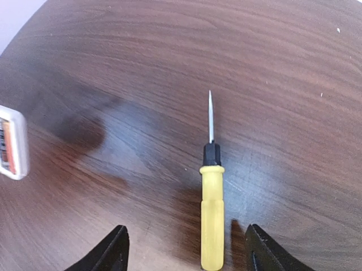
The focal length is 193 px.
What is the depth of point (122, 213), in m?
0.15
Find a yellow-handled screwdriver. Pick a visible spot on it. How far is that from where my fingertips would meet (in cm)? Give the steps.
Where the fingertips would meet: at (186, 236), depth ≈ 9.2 cm
Yellow-handled screwdriver: at (212, 226), depth ≈ 12.5 cm
Ahead = object depth - fingertip depth = 12.5 - 9.2 = 3.3 cm
Right of the fingertips ≈ 1.9 cm
Down from the fingertips ≈ 1.1 cm
Total distance = √(ahead² + right² + down²) = √(3.3² + 1.9² + 1.1²) = 4.0 cm
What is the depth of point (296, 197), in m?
0.13
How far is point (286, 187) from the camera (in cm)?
13.9
